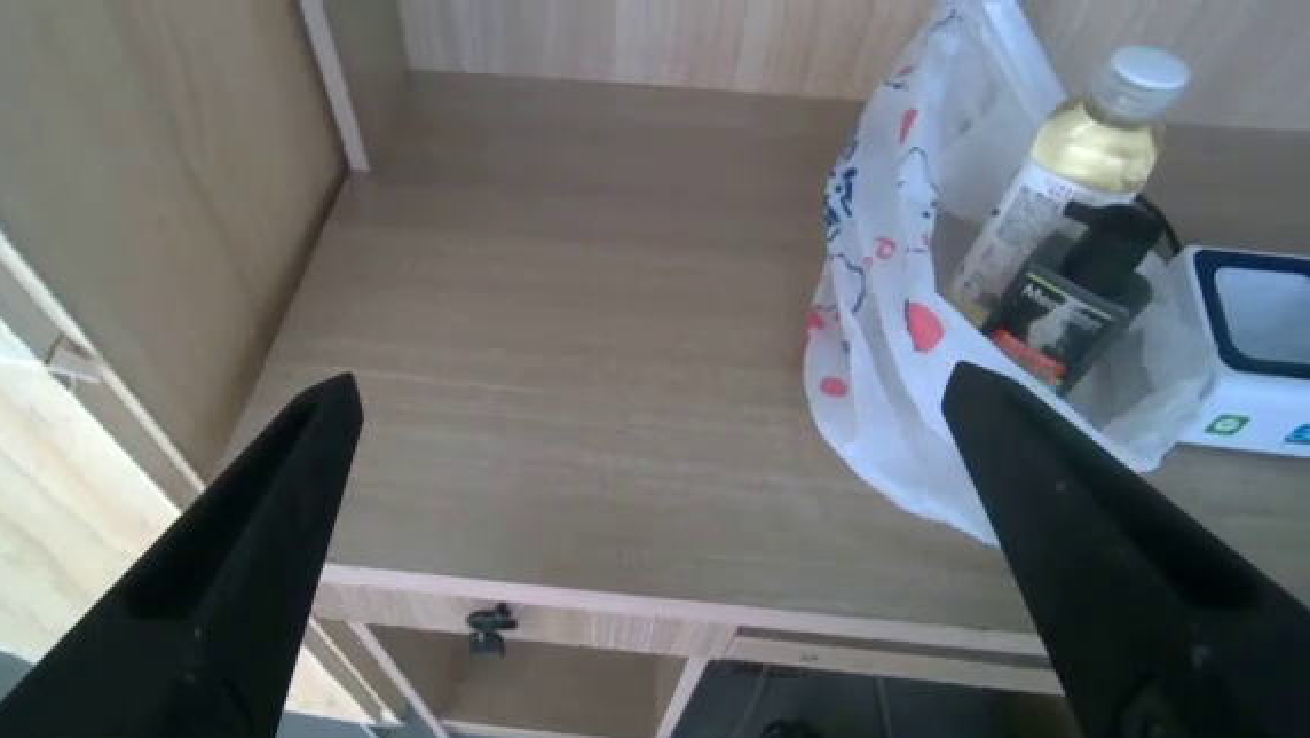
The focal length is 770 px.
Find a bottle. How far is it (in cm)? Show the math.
Location: (1075, 296)
Edge pixels: (1033, 250), (1130, 324)
Size in pixels = sqrt((1130 - 1033)^2 + (324 - 250)^2) = 122 px
Actual size: about 6.0 cm
Depth = focal length * actual size / size in pixels = 770 * 6.0 / 122 = 37.9 cm
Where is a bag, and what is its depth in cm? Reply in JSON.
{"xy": [983, 104], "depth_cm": 51.3}
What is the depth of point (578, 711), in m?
0.919
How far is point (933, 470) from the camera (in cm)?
39.2
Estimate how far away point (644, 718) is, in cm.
91.5
